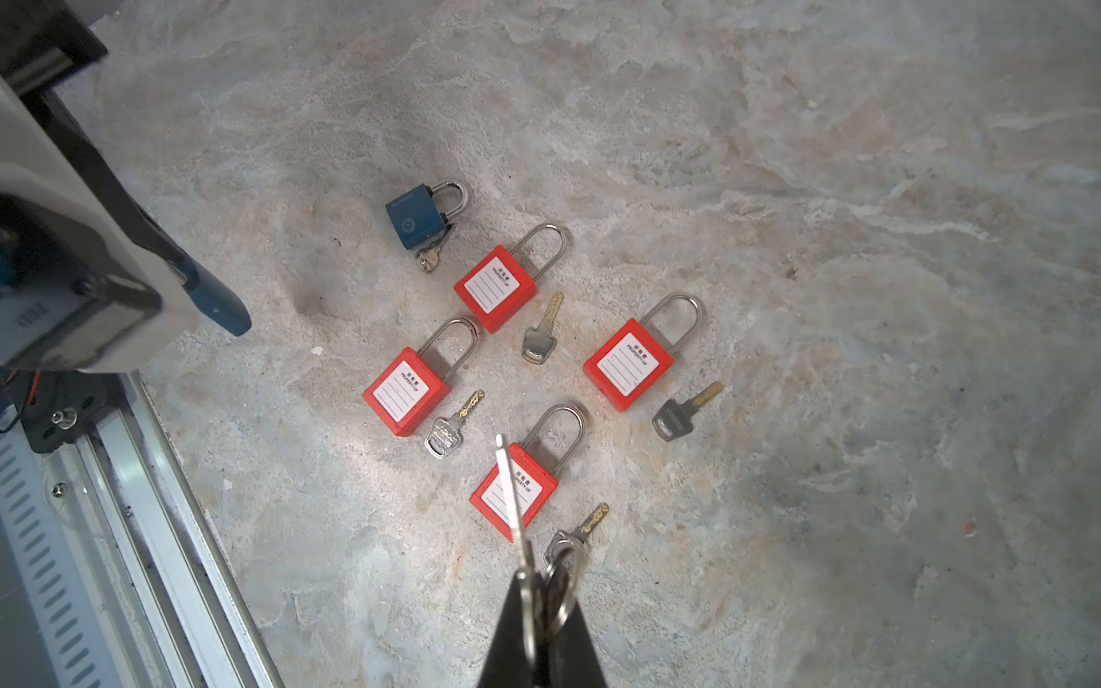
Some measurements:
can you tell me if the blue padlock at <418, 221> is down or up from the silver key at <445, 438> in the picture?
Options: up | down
up
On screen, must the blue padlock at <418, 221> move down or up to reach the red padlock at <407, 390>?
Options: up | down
down
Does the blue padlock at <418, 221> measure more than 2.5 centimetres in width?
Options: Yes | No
Yes
